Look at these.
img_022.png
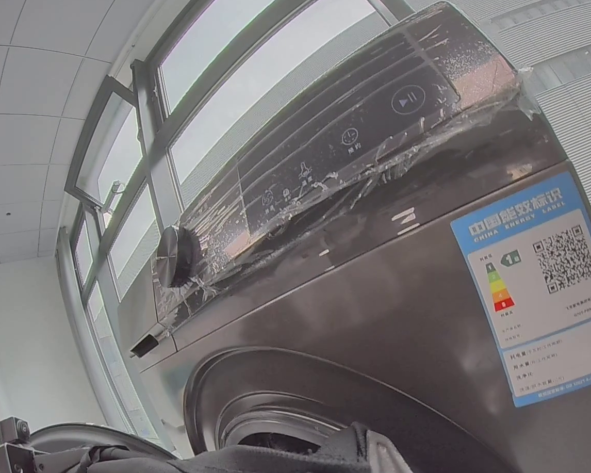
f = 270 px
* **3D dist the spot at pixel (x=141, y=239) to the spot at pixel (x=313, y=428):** 233.6 cm
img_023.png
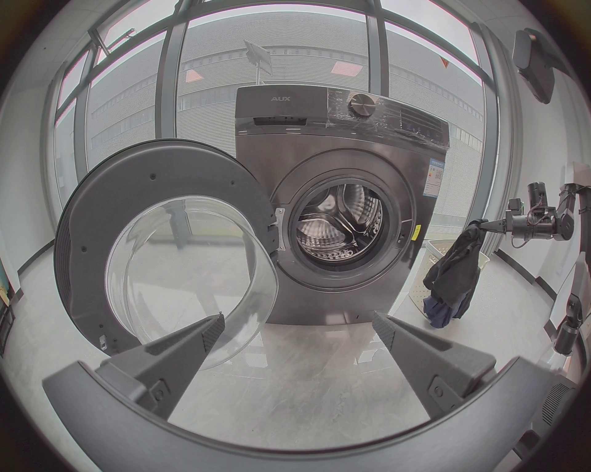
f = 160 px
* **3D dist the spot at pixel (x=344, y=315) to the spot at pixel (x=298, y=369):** 28.5 cm
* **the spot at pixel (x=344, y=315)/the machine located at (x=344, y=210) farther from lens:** the machine located at (x=344, y=210)
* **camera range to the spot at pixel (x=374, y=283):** 52.9 cm
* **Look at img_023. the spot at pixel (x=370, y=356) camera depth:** 51.3 cm
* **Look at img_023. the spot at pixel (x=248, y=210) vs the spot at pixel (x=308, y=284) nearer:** the spot at pixel (x=248, y=210)
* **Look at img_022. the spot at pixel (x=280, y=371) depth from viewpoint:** 20.3 cm
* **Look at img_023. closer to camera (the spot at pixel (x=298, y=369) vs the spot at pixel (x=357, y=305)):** the spot at pixel (x=298, y=369)
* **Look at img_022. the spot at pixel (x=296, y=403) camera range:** 20.0 cm
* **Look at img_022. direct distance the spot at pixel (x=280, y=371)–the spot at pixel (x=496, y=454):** 17.1 cm
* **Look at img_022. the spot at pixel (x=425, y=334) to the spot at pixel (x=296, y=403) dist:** 13.5 cm
